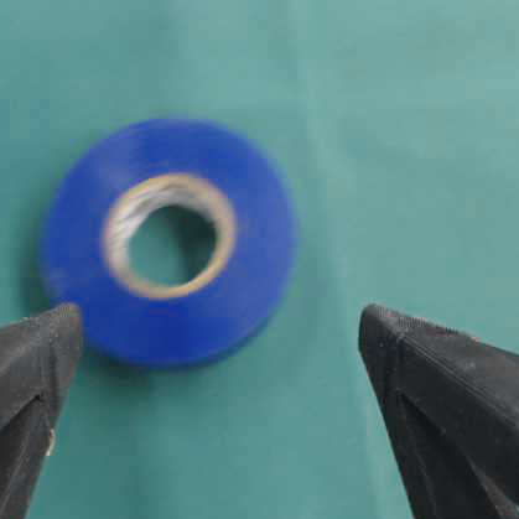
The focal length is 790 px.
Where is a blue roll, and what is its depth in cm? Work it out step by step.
Pixel: (156, 164)
Endpoints: (92, 147), (247, 335)
Apparent size = √((247 - 92)² + (335 - 147)²) = 244 px
True size ≈ 7.2 cm
Depth = focal length · true size / apparent size = 790 · 7.2 / 244 = 23.3 cm
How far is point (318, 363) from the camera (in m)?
0.232
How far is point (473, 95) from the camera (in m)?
0.250
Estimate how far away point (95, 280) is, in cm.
22.3
